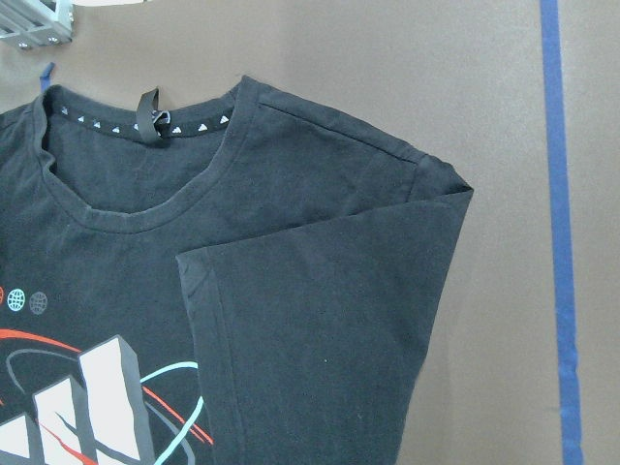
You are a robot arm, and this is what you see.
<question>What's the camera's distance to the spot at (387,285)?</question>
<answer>0.275 m</answer>
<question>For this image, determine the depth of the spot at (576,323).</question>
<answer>0.253 m</answer>
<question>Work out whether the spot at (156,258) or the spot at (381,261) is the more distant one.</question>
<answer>the spot at (156,258)</answer>
